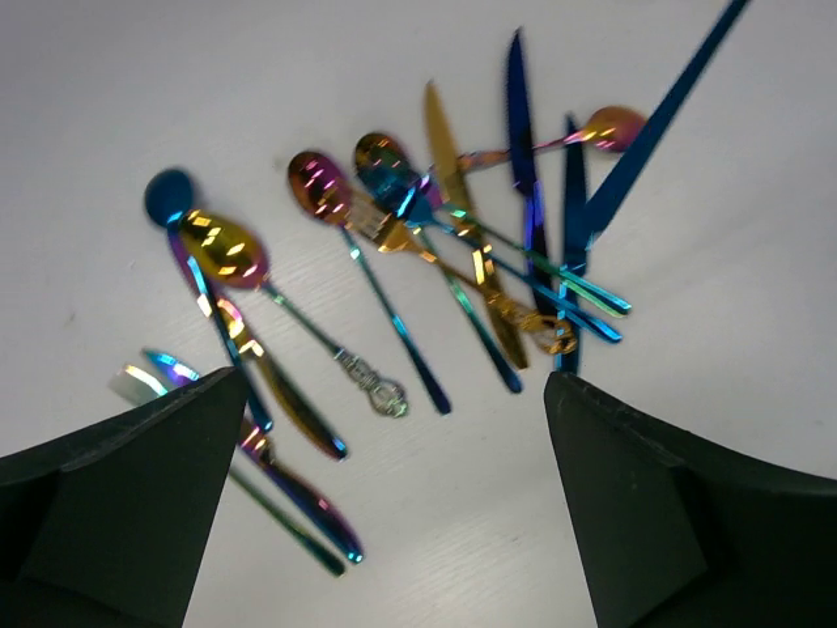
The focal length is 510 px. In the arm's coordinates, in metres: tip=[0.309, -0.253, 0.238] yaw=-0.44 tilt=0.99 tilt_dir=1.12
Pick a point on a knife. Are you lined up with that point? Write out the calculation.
Knife: at (521, 149)
Spot straight below the gripper: (403, 377)
Error right in the image ~ 0.083 m
Error up in the image ~ 0.160 m
Image right, in the arm's axes = (cos(yaw), sin(yaw)) = (cos(-0.44), sin(-0.44)) = (0.905, -0.426)
Image up, in the arm's axes = (-sin(yaw), cos(yaw)) = (0.426, 0.905)
Move = error right * image right + error up * image up = 0.083 * (0.905, -0.426) + 0.160 * (0.426, 0.905) = (0.143, 0.109) m
Target = tip + move = (0.309, -0.253) + (0.143, 0.109) = (0.452, -0.144) m
Length of the move = sqrt(0.143**2 + 0.109**2) = 0.180 m
Lined up (within 0.02 m)? 0.180 >= 0.02, so no
